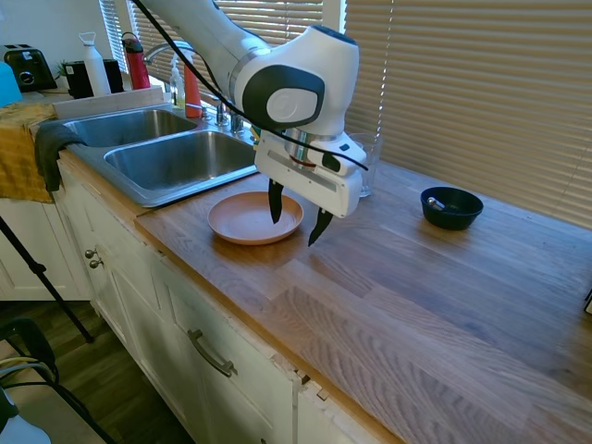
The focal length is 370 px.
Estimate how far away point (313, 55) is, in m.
0.452
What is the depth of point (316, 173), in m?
0.576
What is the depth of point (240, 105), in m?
0.457
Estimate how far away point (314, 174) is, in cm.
57.9
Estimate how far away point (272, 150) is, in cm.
61.5
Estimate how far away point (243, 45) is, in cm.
47.6
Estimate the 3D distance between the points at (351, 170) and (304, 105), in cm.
12.1
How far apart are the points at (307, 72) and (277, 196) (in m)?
0.256
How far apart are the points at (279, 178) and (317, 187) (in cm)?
7.9
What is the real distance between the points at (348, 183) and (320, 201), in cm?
7.0
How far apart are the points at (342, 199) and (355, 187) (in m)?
0.027
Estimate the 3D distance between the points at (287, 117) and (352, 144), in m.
0.137
